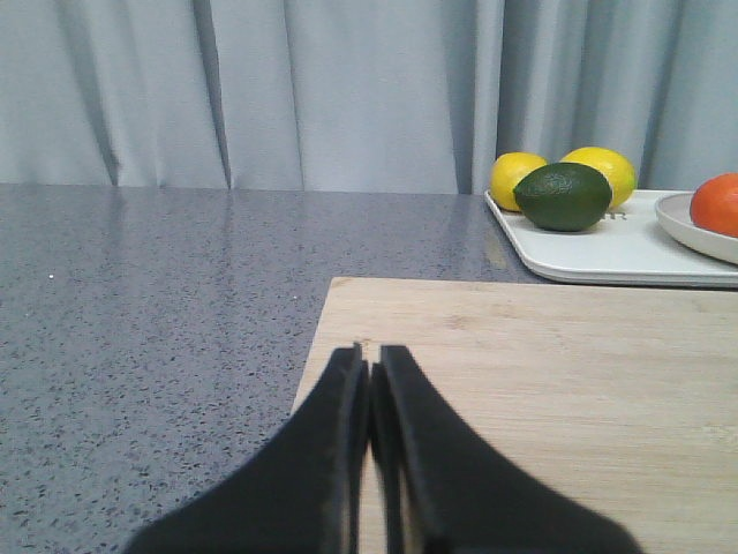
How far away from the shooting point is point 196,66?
2.134ft

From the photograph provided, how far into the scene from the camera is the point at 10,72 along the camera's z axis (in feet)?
2.152

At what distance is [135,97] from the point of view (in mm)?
664

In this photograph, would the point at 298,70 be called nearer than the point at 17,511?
No

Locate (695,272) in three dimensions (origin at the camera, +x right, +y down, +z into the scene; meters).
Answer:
(0.241, 0.016, 0.421)

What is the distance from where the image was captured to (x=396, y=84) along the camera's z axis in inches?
25.82

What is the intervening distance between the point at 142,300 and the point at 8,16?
45.3cm

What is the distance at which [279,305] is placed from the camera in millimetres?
387

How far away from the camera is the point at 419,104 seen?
0.662 metres

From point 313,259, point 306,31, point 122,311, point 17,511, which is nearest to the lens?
point 17,511

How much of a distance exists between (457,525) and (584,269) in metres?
0.392

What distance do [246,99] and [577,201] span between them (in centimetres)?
38.3

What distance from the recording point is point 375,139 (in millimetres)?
679

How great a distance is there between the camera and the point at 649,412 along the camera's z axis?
0.252m

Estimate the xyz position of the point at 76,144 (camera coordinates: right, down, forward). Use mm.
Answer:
(-352, -128, 684)

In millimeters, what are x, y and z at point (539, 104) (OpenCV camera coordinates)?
(203, -176, 681)

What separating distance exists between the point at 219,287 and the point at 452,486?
36.7 centimetres

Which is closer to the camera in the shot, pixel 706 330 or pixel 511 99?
pixel 706 330

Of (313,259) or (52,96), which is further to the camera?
(52,96)

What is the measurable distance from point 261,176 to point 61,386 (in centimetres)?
43.1

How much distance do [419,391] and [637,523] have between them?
14.2 centimetres

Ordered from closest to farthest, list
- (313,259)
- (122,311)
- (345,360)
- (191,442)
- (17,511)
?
(345,360) → (17,511) → (191,442) → (122,311) → (313,259)

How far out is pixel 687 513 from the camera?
0.197 m
